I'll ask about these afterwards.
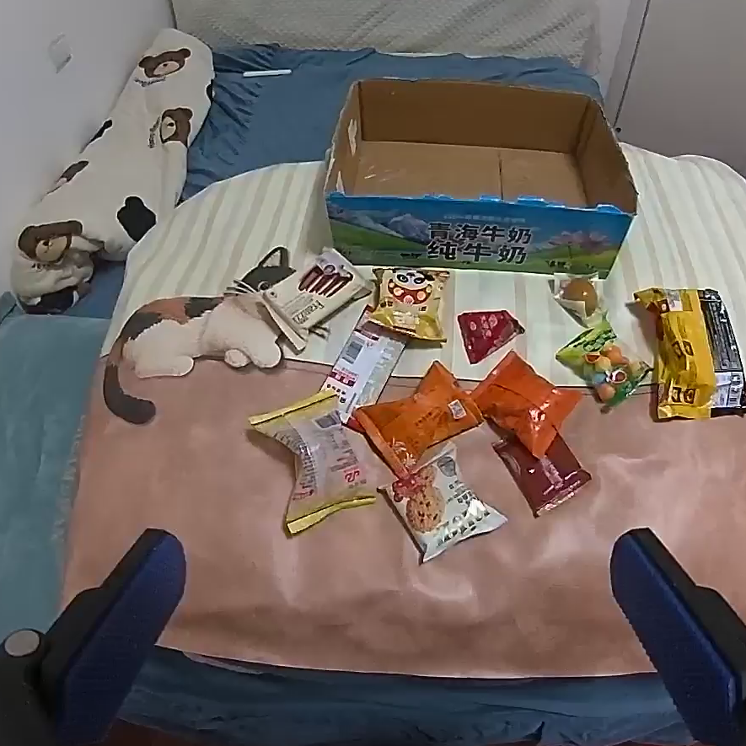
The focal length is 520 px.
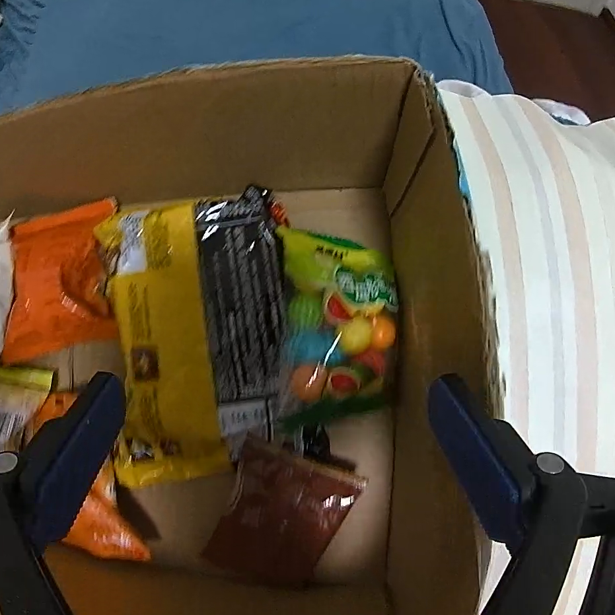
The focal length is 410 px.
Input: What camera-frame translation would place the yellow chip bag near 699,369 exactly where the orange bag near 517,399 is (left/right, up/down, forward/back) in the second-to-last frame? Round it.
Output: Left by 0.20 m / down by 0.03 m / forward by 0.02 m.
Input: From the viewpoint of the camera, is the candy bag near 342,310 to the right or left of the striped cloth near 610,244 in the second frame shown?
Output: Left.
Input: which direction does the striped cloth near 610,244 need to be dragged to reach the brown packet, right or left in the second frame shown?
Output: Left.
